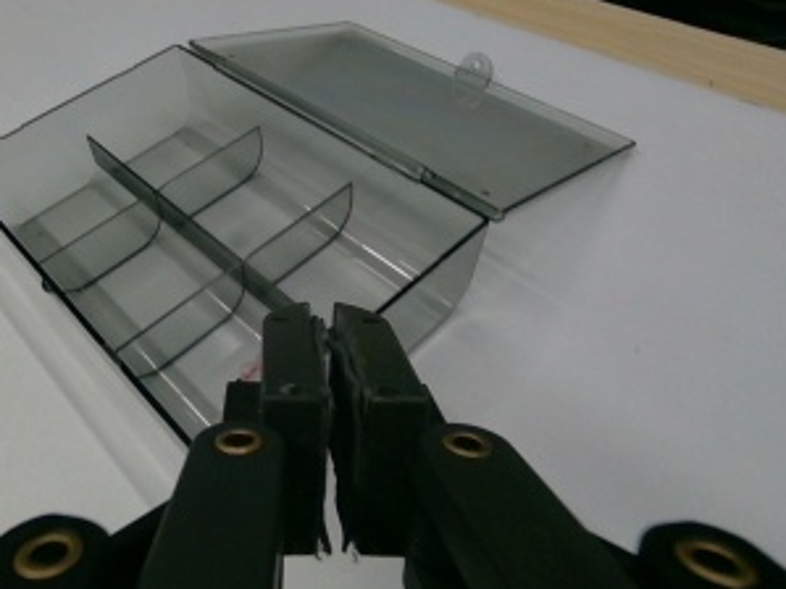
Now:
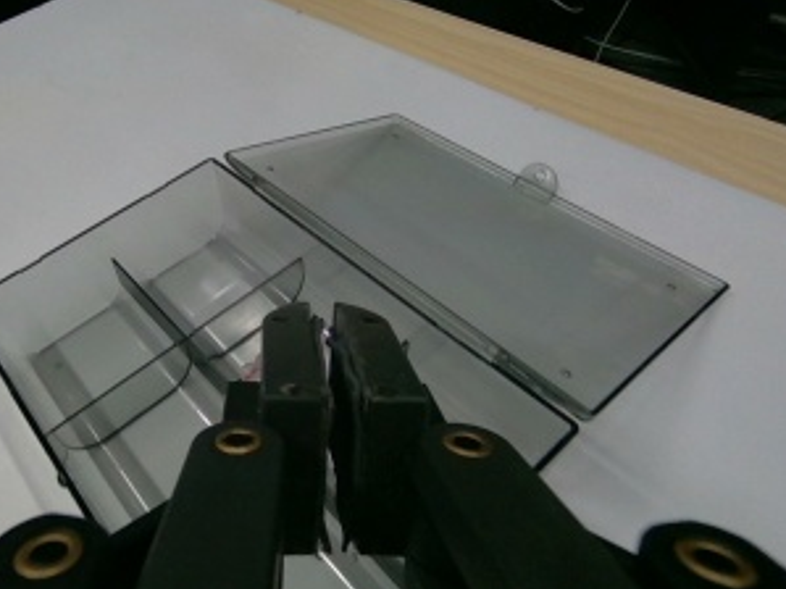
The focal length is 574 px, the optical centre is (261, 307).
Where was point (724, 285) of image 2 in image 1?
[631, 142]
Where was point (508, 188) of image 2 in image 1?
[449, 78]
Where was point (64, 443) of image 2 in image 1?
[49, 287]
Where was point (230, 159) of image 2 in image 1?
[194, 45]
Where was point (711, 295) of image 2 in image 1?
[618, 148]
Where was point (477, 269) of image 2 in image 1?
[418, 142]
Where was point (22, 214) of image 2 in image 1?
[1, 117]
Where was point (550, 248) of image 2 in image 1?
[484, 123]
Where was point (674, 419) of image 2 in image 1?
[582, 245]
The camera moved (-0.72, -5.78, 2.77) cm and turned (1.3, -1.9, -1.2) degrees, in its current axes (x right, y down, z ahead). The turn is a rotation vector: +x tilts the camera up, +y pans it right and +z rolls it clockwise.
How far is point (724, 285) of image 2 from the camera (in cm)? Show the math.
Match in image 1: (631, 142)
Lens distortion: small
Without the rotation = (631, 142) rotated by (-1.3, 1.9, 1.2) degrees = (659, 161)
Disparity in y = 161 − 285 = -124 px
Pixels from centre = 161 − 307 = -146 px
Depth = (focal length × move down − pixels from centre × move ahead) / disparity = (574 × (-5.78) − (-146) × 2.77) / (-124) = (-3317.72 − (-404.42)) / (-124) = -2913.3 / (-124) = 23.5 cm
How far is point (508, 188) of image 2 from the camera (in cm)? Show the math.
Match in image 1: (449, 78)
Lens distortion: small
Without the rotation = (449, 78) rotated by (-1.3, 1.9, 1.2) degrees = (473, 95)
Disparity in y = 95 − 188 = -93 px
Pixels from centre = 95 − 307 = -212 px
Depth = (focal length × move down − pixels from centre × move ahead) / disparity = (574 × (-5.78) − (-212) × 2.77) / (-93) = (-3317.72 − (-587.24)) / (-93) = -2730.48 / (-93) = 29.4 cm
